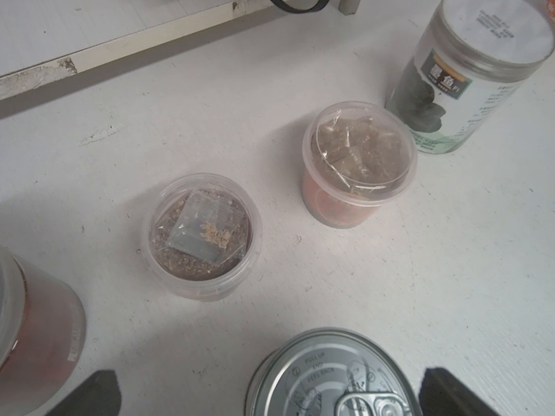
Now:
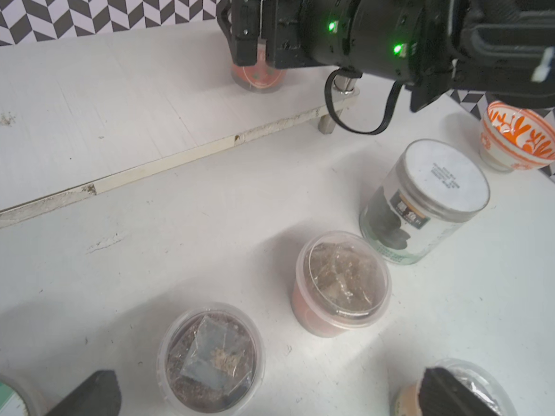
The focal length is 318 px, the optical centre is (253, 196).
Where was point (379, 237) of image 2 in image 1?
[408, 121]
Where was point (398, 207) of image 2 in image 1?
[431, 74]
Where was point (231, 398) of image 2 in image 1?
[222, 269]
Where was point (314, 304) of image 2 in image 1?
[324, 182]
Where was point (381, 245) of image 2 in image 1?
[409, 129]
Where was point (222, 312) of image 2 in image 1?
[214, 186]
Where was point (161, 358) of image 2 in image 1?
[145, 229]
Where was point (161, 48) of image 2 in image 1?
out of view
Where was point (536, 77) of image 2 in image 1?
out of view
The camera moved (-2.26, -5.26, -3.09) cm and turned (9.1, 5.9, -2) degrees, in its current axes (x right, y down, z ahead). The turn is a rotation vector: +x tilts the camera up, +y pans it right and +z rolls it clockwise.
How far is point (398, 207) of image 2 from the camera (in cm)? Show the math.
In image 1: (431, 74)
Lens distortion: small, but non-square pixels can throw off triangulation
Depth ≈ 30.6 cm
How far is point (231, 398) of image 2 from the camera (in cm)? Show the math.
In image 1: (222, 269)
Lens distortion: small, but non-square pixels can throw off triangulation
Depth ≈ 19.6 cm
